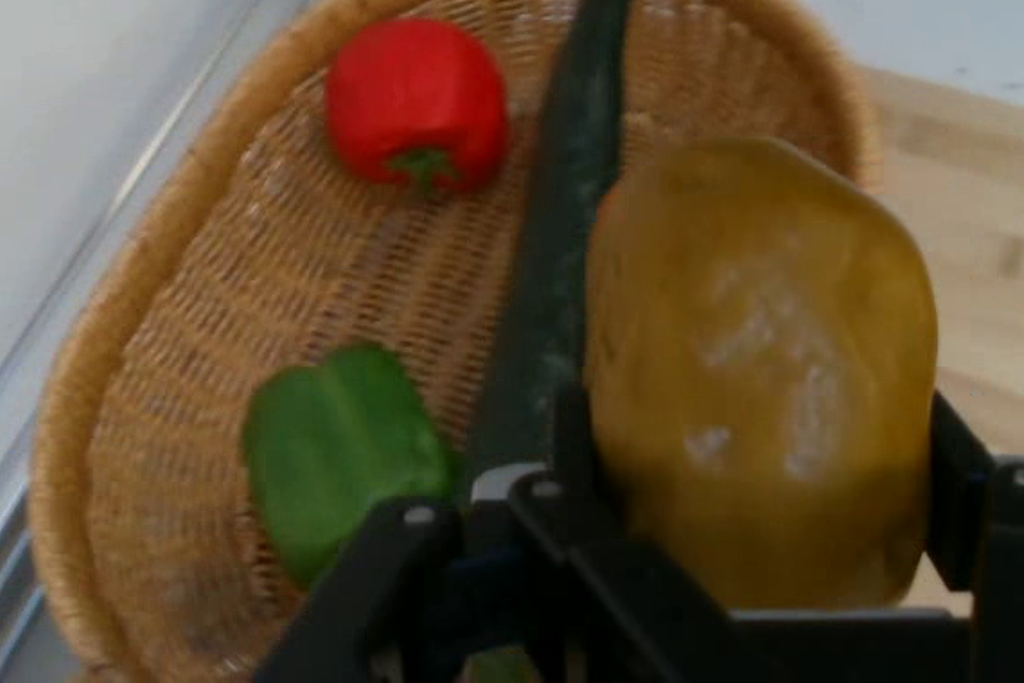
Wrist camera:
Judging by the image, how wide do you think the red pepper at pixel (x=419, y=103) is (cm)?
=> 7.6 cm wide.
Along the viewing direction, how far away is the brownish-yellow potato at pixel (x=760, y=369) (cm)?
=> Depth: 14.5 cm.
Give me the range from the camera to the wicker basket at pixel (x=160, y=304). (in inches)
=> 16.6 in from the camera.
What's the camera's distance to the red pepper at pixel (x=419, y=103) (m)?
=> It's about 0.441 m away.
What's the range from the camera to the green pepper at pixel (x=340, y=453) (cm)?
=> 35.9 cm from the camera.
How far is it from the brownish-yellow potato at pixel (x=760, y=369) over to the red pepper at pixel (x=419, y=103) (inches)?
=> I'd say 12.4 in.
